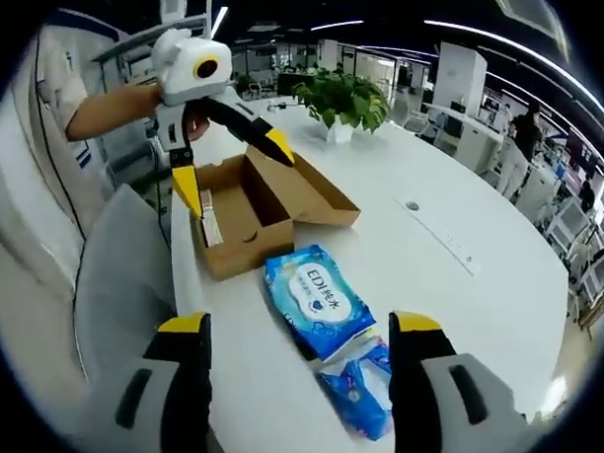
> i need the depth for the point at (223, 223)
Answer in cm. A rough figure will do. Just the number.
45
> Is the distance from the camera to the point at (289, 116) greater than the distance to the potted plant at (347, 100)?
yes
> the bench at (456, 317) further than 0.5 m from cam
no
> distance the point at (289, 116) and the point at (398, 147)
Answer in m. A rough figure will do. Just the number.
0.65
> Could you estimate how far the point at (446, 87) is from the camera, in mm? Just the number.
3274
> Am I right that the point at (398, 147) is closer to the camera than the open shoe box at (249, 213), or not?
no
